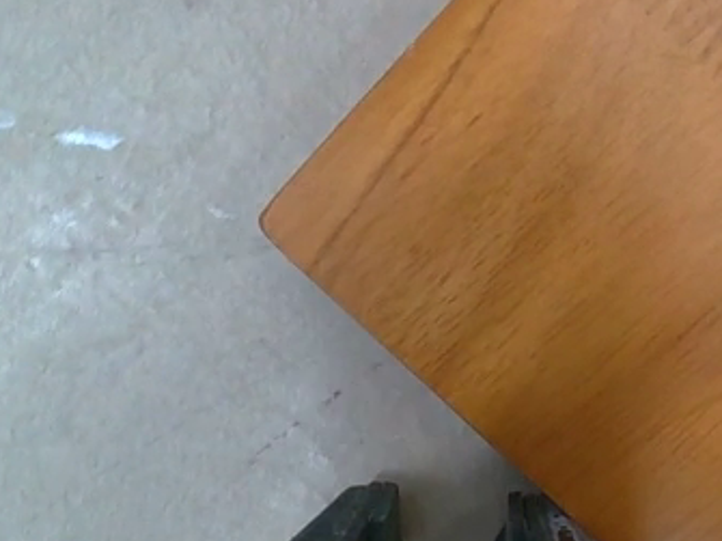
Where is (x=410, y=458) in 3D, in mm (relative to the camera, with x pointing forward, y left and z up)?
(149, -8, -30)

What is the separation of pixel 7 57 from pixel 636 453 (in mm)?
113

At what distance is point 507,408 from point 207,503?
0.06 meters

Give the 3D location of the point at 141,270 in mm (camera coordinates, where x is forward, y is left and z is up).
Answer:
(154, 34, 0)

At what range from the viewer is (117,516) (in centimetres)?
15.7

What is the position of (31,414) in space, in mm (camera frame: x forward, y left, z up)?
(158, 53, -24)

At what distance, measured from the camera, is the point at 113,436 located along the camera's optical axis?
6.14 inches

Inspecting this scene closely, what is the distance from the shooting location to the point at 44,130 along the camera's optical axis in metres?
0.15

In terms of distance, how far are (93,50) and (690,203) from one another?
3.68 inches

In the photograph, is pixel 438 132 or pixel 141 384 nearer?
pixel 438 132

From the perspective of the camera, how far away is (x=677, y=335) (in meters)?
0.12

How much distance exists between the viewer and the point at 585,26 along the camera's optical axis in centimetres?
12.0

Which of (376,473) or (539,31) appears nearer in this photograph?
(539,31)

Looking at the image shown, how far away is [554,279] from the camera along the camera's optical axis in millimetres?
123

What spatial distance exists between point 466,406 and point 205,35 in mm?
70

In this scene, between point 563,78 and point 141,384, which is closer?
point 563,78

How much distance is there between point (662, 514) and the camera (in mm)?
123

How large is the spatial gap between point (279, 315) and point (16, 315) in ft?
0.14

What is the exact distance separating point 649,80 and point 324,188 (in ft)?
0.15

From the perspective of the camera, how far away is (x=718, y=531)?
0.12m

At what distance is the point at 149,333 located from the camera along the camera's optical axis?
0.15 meters
